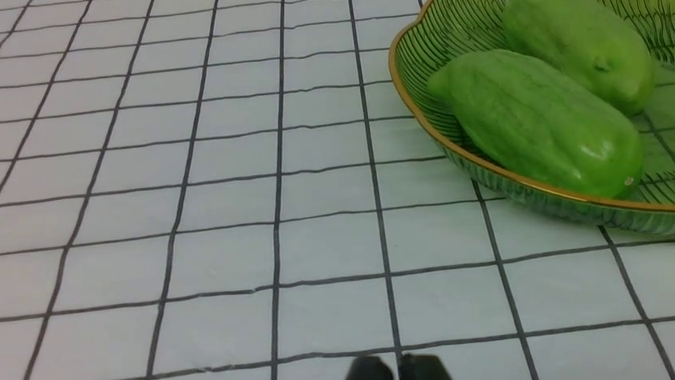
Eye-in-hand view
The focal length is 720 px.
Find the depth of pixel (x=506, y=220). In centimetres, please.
32.3 centimetres
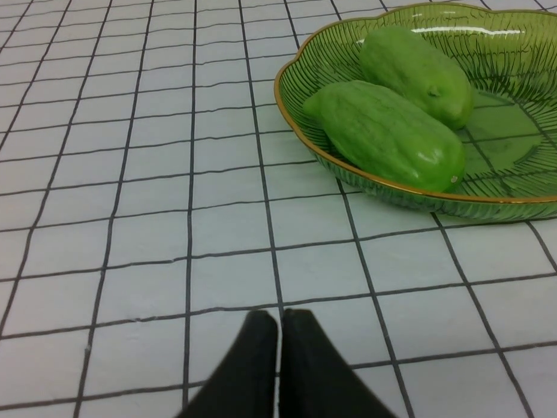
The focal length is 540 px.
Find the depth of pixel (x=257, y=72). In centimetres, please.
46.6 centimetres
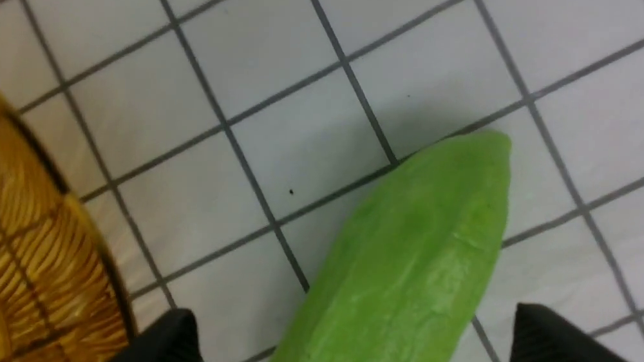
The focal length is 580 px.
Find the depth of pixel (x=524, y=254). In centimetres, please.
19.5 centimetres
